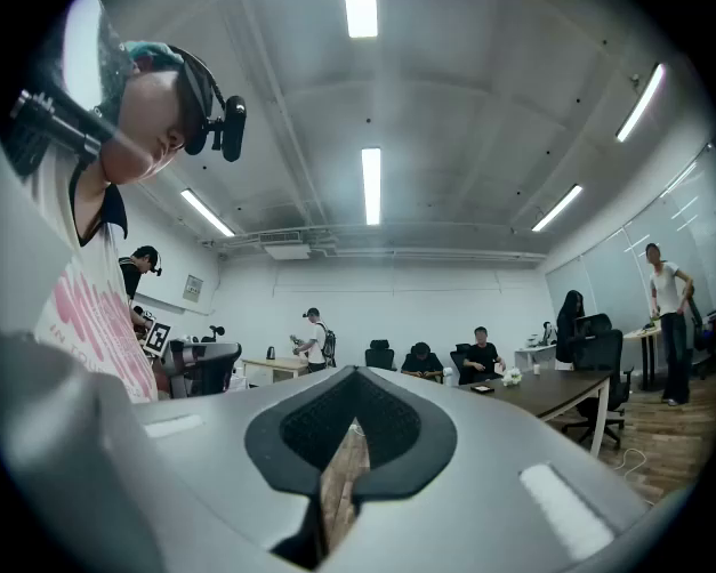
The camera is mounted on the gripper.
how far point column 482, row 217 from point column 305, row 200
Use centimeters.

389.2 cm

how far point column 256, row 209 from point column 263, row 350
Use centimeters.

290.9 cm

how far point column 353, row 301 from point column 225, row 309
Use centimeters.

319.9 cm

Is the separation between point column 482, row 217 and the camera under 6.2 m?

Yes

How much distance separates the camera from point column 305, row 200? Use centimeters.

286.1 cm

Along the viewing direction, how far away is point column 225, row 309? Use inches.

143.4 in

